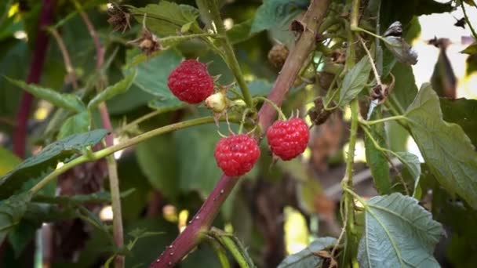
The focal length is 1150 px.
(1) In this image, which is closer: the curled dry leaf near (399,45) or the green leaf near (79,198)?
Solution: the curled dry leaf
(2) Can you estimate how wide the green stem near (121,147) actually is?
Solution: 0.003 m
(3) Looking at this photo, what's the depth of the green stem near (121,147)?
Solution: 0.490 m
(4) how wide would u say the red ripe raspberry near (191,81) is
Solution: 0.019 m
